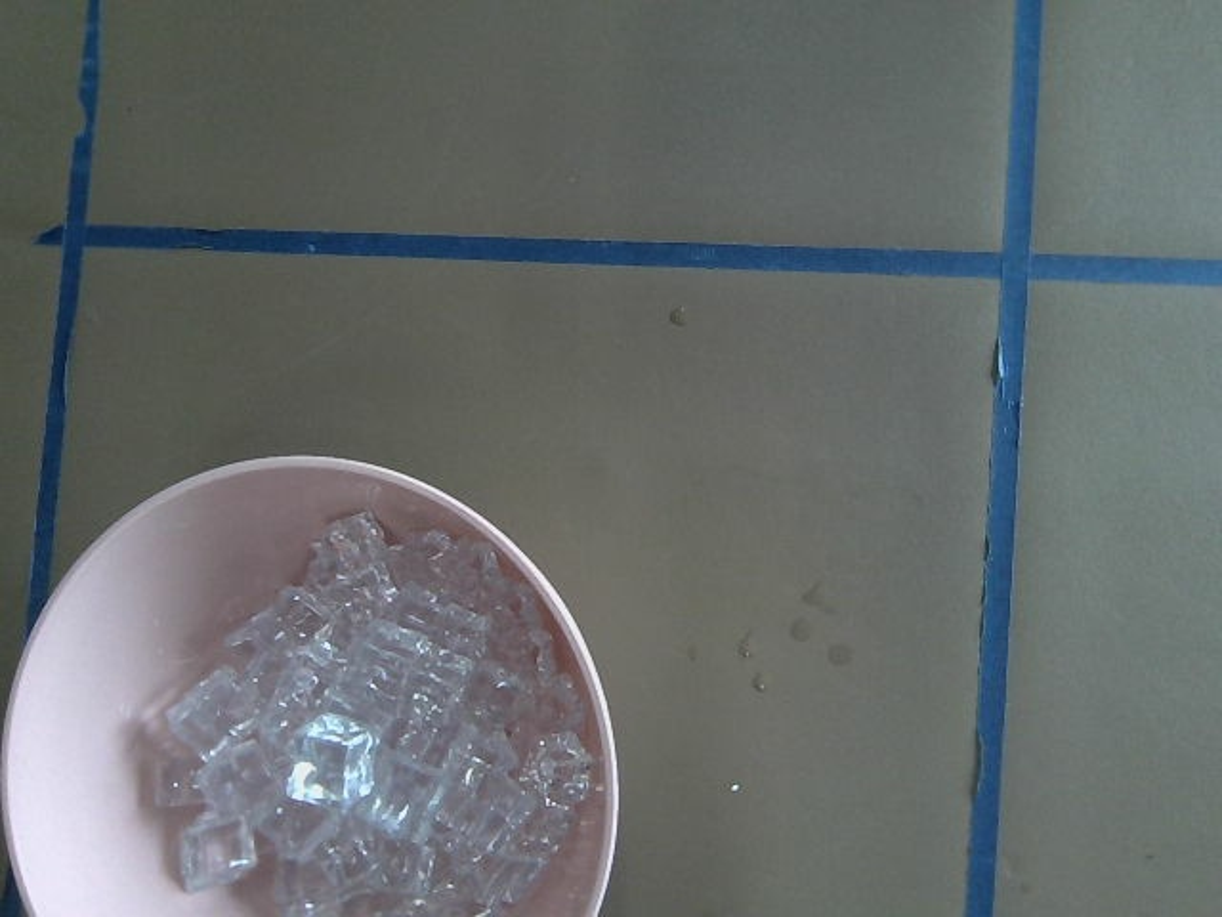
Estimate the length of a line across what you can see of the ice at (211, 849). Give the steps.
True size ≈ 2.9 cm
Edge pixels: (179, 857), (252, 841)
Size in pixels = √((252 - 179)² + (857 - 841)²) = 75 px
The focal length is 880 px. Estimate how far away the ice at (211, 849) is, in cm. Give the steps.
Distance = focal length × true size / size in pixels = 880 × 2.9 / 75 = 34.0 cm
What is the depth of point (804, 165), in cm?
35.6
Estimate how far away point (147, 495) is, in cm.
38.6
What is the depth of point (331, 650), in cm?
32.9
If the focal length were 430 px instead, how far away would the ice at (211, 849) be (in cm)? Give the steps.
Distance = focal length × true size / size in pixels = 430 × 2.9 / 75 = 16.6 cm
